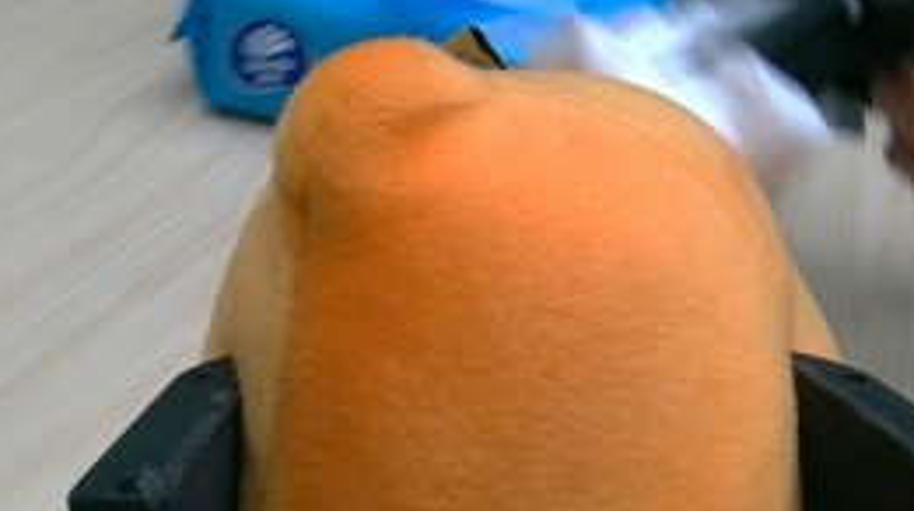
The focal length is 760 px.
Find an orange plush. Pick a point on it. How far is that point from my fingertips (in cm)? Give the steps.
Where the fingertips would meet: pixel (513, 400), depth ≈ 11.4 cm
Orange plush: pixel (513, 421), depth ≈ 7.4 cm
Ahead = object depth − fingertip depth = 7.4 − 11.4 = -4.0 cm
Right of the fingertips ≈ -0.3 cm
Down from the fingertips ≈ -0.1 cm
Total distance = √(ahead² + right² + down²) = √((-4.0)² + (-0.3)² + (-0.1)²) = 4.0 cm
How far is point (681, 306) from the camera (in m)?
0.08
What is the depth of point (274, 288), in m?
0.08
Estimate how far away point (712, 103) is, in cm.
13.2
